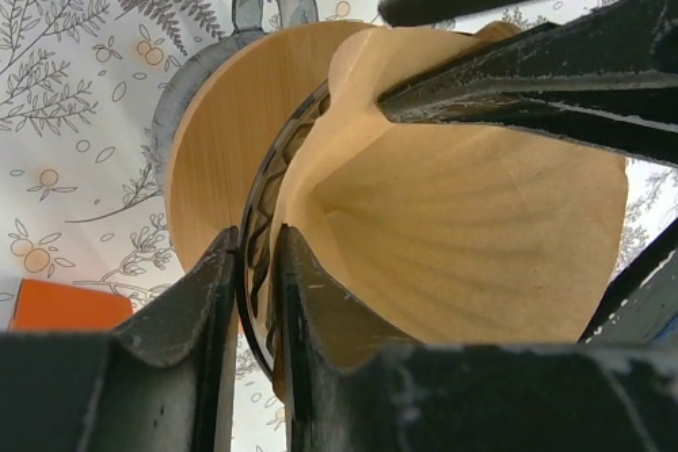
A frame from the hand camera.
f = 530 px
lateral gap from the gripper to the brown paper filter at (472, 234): right 2.7 in
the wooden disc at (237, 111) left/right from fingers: left 0.3 in
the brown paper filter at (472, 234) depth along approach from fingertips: 0.5 in
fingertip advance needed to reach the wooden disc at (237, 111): 1.8 in
